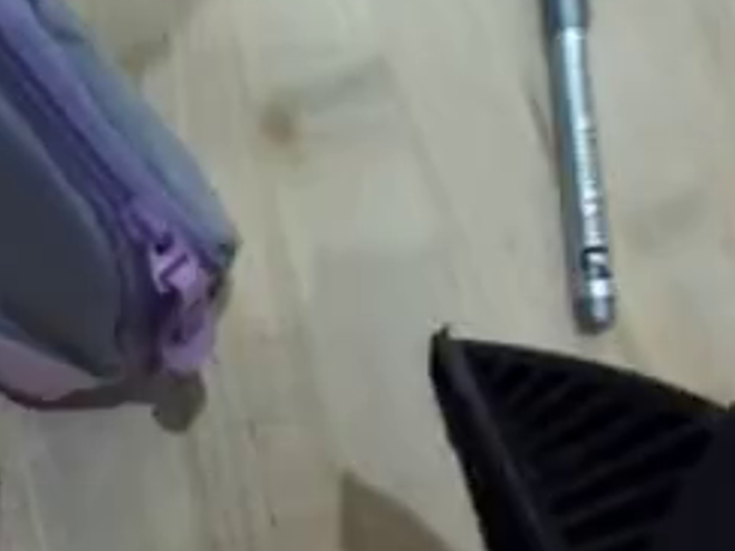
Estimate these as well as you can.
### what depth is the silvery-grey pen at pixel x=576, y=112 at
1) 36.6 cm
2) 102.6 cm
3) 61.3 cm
1

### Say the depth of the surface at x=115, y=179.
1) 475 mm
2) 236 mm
2

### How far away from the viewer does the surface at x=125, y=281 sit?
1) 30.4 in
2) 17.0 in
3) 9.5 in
3

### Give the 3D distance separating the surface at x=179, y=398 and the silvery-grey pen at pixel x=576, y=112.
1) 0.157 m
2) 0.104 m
1

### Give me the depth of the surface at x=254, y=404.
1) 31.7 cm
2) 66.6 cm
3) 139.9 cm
1

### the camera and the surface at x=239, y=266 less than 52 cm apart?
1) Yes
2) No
1

